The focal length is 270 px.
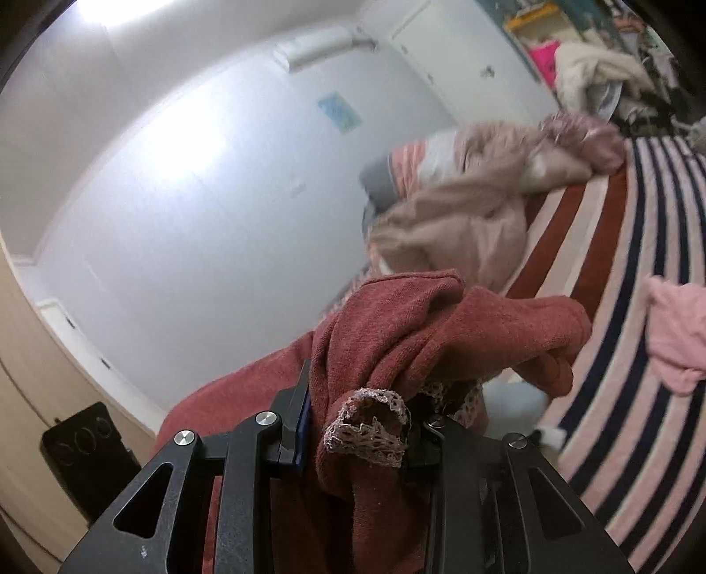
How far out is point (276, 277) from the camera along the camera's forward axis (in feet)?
7.014

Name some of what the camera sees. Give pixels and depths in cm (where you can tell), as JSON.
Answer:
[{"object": "beige padded coat", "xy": [463, 220], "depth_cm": 56.0}, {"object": "pink garment", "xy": [675, 326]}]

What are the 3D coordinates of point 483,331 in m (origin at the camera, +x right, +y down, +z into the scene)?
(0.043, 0.010, 0.080)

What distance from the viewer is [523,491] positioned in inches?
1.71

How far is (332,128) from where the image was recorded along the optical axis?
2118 mm

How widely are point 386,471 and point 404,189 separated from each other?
3.536 ft

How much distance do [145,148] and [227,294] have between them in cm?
149.0

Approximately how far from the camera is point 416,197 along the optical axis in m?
0.581

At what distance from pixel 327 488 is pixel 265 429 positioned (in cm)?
2.7

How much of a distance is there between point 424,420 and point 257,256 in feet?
7.053

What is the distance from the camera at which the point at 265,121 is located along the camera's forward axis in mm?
1879

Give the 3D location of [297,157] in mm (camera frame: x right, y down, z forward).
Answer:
(-432, -1204, 2049)

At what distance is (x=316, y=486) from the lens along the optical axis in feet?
0.239

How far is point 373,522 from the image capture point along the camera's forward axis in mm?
62

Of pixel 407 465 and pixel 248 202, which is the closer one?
pixel 407 465

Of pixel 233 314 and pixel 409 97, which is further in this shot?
pixel 409 97

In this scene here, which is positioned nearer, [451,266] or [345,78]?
[451,266]

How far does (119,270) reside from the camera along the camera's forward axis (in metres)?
1.611
